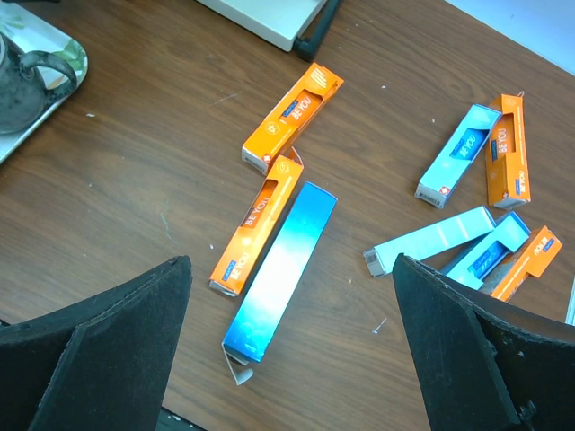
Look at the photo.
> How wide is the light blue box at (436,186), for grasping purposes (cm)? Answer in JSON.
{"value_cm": 3.9}
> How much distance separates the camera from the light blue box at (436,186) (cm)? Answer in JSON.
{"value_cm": 42.7}
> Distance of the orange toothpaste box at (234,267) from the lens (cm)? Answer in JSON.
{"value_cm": 35.7}
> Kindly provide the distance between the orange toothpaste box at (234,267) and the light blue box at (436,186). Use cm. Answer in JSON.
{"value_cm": 25.8}
